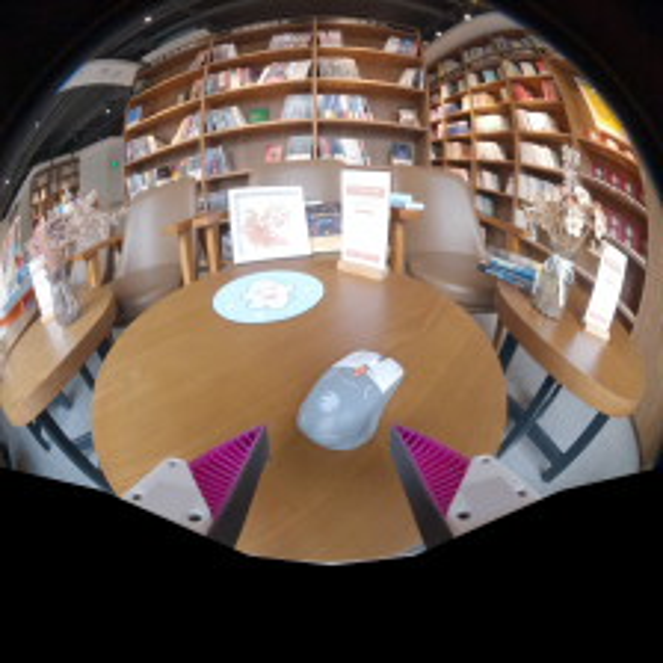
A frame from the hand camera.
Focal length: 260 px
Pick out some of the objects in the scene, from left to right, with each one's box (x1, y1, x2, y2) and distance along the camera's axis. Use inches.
1. brown leather chair: [80, 178, 198, 326]; 38.5 in
2. round light blue mat: [213, 269, 323, 323]; 17.6 in
3. white framed picture: [228, 186, 311, 263]; 34.6 in
4. brown leather chair: [249, 160, 343, 201]; 39.3 in
5. book: [263, 145, 284, 163]; 67.4 in
6. book: [284, 136, 314, 160]; 61.0 in
7. gray computer mouse: [296, 352, 403, 450]; 8.0 in
8. book: [305, 201, 343, 252]; 38.0 in
9. white sign stand: [337, 169, 391, 281]; 17.7 in
10. brown leather chair: [391, 166, 494, 314]; 42.5 in
11. book: [391, 142, 411, 166]; 65.0 in

